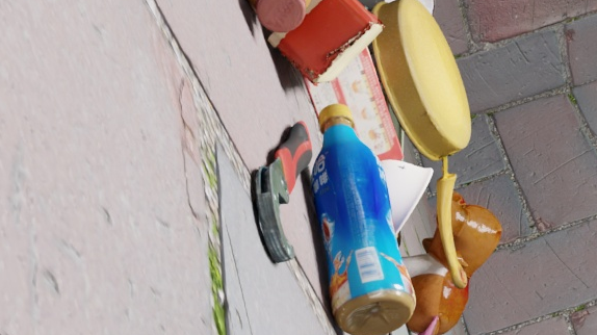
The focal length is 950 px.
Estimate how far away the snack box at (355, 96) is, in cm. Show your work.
Endpoints: (362, 50), (402, 159)
True size ≈ 12.7 cm
Apparent size = √((402 − 362)² + (159 − 50)²) = 116 px
Distance from the camera = focal length × true size ÷ apparent size = 950 × 12.7 ÷ 116 = 104.0 cm
